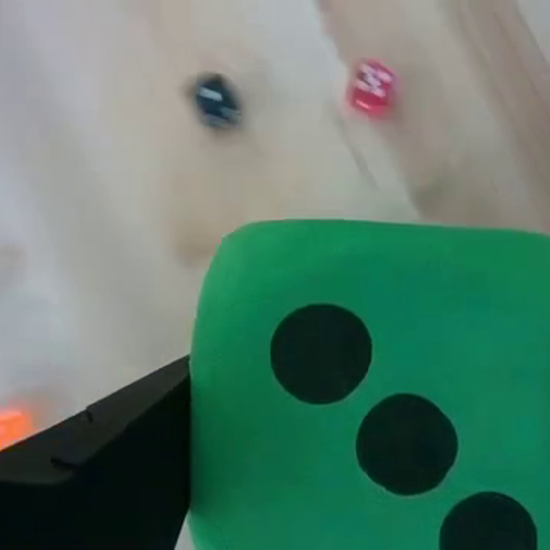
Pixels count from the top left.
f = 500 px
from the fingertips, is the soft bright-green cube die under 1.5 centimeters away
No.
